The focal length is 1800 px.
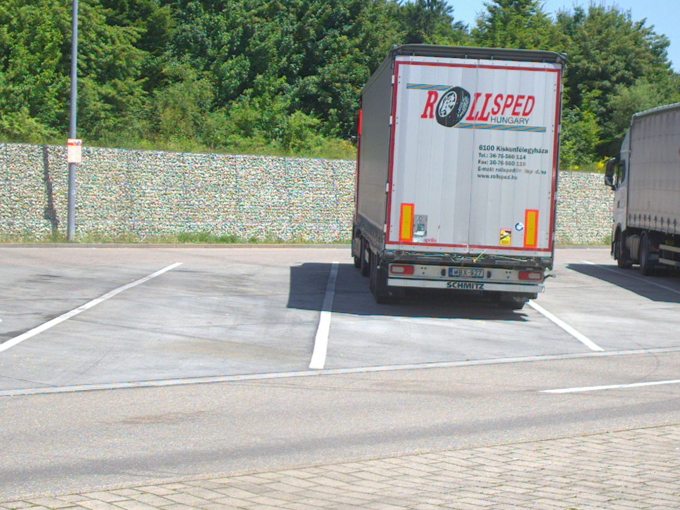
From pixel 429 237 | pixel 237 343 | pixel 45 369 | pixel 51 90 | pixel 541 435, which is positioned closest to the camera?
pixel 541 435

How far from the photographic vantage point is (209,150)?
52.5 metres

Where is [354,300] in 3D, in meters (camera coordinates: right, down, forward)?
(0.23, 0.75, 29.65)

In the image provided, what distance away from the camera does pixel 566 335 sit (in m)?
24.4

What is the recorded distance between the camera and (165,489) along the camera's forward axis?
9.02 meters

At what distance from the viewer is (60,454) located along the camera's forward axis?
37.9 feet

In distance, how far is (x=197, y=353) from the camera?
20.1 m

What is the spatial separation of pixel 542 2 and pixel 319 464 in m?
60.5

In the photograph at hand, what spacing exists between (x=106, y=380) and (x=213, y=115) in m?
38.6

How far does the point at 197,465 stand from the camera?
10964mm

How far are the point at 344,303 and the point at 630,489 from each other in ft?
63.8

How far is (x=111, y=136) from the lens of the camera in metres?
52.1

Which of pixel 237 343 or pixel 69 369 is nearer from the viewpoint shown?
pixel 69 369

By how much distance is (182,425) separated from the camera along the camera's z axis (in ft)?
44.0

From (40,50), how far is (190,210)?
613 cm

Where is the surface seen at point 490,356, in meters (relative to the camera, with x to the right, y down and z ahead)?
(1.78, 1.19, 21.24)

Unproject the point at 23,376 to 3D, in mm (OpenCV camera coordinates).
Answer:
(-3052, 1164, 17330)

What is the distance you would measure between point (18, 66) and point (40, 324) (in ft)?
93.9

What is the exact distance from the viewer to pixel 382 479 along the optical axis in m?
9.54

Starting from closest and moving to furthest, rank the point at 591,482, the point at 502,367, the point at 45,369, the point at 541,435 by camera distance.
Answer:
1. the point at 591,482
2. the point at 541,435
3. the point at 45,369
4. the point at 502,367

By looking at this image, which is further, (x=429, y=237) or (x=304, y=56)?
(x=304, y=56)

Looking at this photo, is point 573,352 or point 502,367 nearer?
point 502,367

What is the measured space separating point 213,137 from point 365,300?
1054 inches
